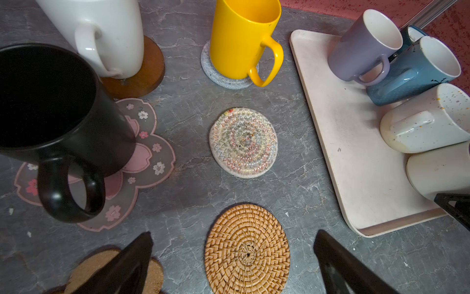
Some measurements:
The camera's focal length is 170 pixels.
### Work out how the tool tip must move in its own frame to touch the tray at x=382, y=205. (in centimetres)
25.2cm to the right / 11.9cm down / 14.0cm forward

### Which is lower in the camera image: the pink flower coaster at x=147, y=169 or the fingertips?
The fingertips

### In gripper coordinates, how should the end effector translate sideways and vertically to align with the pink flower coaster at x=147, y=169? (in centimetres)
10.4cm to the left / 2.9cm down

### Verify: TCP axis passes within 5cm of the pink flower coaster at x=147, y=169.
No

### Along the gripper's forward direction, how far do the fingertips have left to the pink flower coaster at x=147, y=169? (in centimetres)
11.0cm

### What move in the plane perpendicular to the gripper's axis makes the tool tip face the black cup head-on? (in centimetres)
11.4cm to the left / 3.7cm up

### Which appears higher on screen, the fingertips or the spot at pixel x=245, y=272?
The fingertips

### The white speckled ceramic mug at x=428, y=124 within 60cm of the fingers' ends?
Yes

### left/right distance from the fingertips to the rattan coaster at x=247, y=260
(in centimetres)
1.8cm to the right

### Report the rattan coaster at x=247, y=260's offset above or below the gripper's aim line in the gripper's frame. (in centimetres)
11.5cm down

